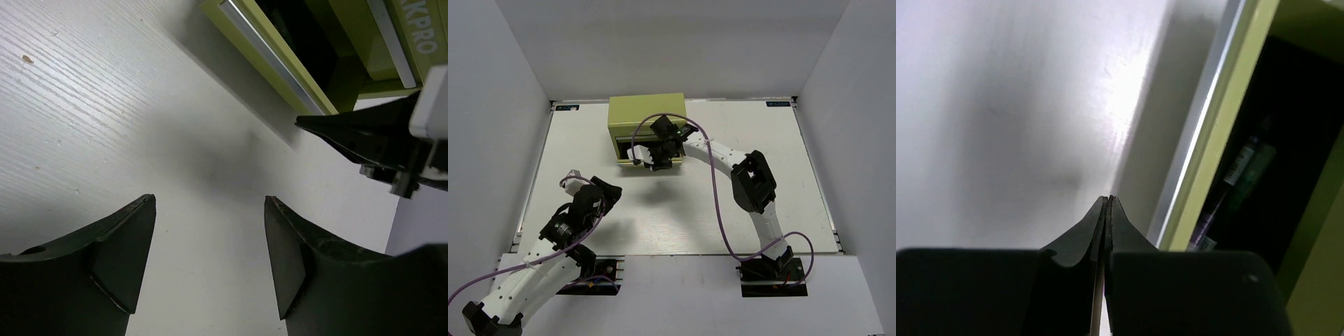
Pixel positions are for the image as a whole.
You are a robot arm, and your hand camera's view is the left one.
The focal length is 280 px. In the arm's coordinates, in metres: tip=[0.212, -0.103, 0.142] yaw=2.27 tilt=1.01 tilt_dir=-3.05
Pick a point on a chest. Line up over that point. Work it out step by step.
Chest: pixel (280, 56)
Spot straight below the gripper: (114, 176)
Gap right in the picture ≈ 0.131 m
Gap up in the picture ≈ 0.112 m
Picture right, in the arm's axes = (cos(yaw), sin(yaw)) = (cos(2.27), sin(2.27)) = (-0.644, 0.765)
Picture up, in the arm's axes = (-sin(yaw), cos(yaw)) = (-0.765, -0.644)
Move = gap right · picture right + gap up · picture up = 0.131 · (-0.644, 0.765) + 0.112 · (-0.765, -0.644) = (-0.170, 0.028) m
Target = tip + move = (0.212, -0.103) + (-0.170, 0.028) = (0.042, -0.075) m
Distance to move = √((-0.170)² + 0.028²) = 0.172 m
Lined up before the move (within 0.02 m)? 0.172 ≥ 0.02, so no
